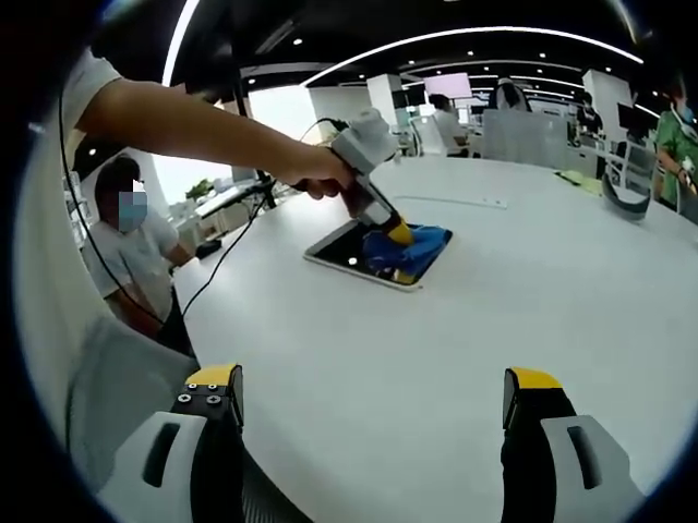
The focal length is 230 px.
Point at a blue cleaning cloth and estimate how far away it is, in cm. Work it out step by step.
Position in the image: (384, 255)
Edge pixels: (363, 250), (441, 250)
Span in the image = 441 - 363 = 78 px
Real span: about 11.7 cm
Depth = focal length * real span / span in the image = 230 * 11.7 / 78 = 34.5 cm
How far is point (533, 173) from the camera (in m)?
0.613
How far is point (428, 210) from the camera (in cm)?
47.5
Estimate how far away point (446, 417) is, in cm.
14.3
